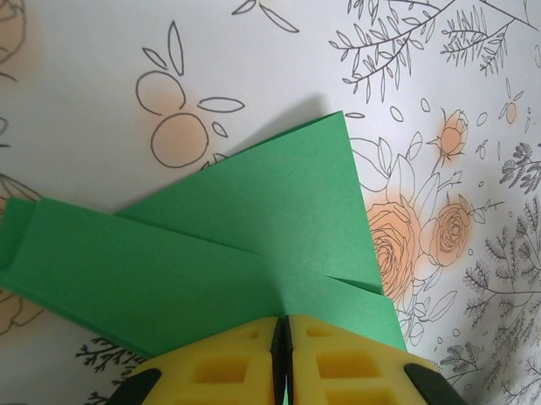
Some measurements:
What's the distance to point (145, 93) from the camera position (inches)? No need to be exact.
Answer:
About 3in.
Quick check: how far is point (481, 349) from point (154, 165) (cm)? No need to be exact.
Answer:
Estimated: 18cm.
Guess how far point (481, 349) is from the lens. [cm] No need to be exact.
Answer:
It's about 17cm away.
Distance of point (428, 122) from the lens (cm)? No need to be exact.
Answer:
About 12cm from the camera.
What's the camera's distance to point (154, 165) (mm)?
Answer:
71mm, roughly.
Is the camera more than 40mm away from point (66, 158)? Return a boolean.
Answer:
True
